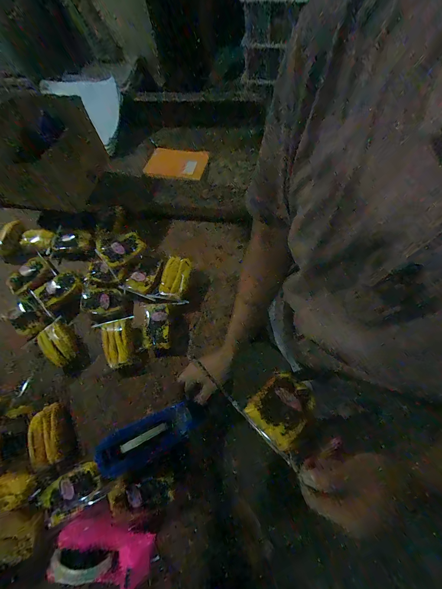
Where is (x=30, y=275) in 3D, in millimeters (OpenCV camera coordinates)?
(-500, -51, 667)

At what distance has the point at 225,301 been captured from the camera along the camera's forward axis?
64.2 cm

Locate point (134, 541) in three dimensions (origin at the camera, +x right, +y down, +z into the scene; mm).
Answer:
(-144, 412, 424)

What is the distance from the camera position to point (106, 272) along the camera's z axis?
2.105 feet

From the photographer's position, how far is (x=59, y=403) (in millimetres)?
544

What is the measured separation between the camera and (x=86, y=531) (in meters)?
0.421

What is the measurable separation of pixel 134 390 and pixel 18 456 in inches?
9.74

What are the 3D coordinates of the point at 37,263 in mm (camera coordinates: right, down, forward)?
(-486, -81, 674)

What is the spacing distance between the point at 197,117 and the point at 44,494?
0.745 m

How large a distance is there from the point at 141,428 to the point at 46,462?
0.211 m

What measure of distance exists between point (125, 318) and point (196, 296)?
0.176 meters

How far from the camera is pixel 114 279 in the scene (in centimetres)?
64.0

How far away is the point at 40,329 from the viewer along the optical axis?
2.031 feet

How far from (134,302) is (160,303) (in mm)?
74

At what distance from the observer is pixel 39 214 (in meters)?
0.725

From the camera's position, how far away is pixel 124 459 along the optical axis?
1.441 feet

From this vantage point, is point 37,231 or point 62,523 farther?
point 37,231

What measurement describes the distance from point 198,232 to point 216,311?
9.01 inches

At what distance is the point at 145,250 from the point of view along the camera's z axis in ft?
2.099
